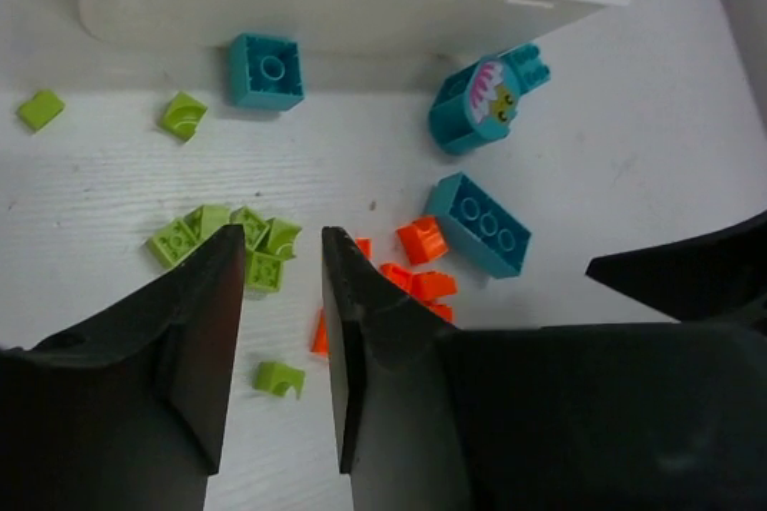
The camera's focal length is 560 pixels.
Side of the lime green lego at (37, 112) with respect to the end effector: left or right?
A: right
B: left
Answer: B: left
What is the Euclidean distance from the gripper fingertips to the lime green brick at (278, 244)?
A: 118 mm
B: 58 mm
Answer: A: 118 mm
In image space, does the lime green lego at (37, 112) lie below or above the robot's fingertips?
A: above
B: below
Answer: A: above
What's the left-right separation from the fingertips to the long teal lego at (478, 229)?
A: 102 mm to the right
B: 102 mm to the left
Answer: A: 102 mm to the right
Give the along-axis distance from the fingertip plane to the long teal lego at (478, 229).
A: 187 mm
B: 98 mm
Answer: B: 98 mm
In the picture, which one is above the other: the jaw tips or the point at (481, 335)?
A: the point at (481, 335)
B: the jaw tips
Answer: B: the jaw tips
